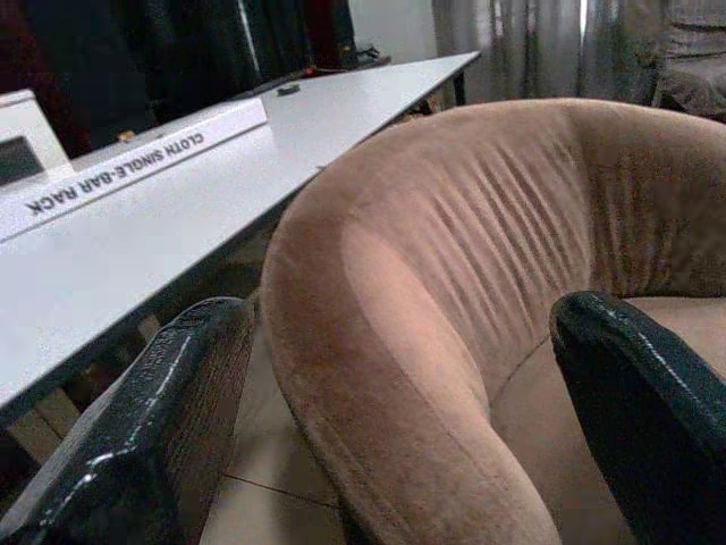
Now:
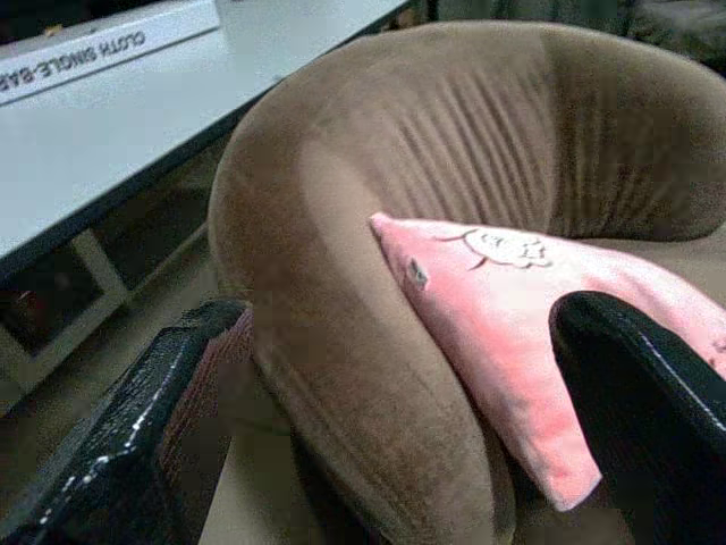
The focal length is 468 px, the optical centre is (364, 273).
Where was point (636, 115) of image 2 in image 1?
[666, 176]
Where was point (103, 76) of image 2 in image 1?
[169, 173]
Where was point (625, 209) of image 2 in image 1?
[666, 267]
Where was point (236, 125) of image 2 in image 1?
[283, 212]
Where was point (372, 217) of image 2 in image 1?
[410, 289]
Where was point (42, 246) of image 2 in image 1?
[119, 331]
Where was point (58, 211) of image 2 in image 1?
[132, 299]
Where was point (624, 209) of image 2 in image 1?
[665, 267]
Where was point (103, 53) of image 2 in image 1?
[169, 154]
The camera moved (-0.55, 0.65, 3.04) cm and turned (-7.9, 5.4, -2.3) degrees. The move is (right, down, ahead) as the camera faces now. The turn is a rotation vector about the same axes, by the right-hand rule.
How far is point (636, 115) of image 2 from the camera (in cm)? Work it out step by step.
Same point in image 1: (666, 176)
Lens distortion: small
Without the rotation = (666, 176) rotated by (7.9, -5.4, 2.3) degrees = (621, 125)
Shift in x = 621 - 636 = -15 px
Pixels from centre = 621 - 364 = 257 px
Depth = (focal length × move right - pixels from centre × move ahead) / shift = (468 × (-0.55) - 257 × 3.04) / (-15) = (-257.4 - 781.28) / (-15) = -1038.68 / (-15) = 69.2 cm
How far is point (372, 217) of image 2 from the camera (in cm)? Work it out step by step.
Same point in image 1: (410, 289)
Lens distortion: small
Without the rotation = (410, 289) rotated by (7.9, -5.4, 2.3) degrees = (366, 225)
Shift in y = 225 - 217 = 8 px, too small to triangulate
Estimated depth ≈ 48.6 cm
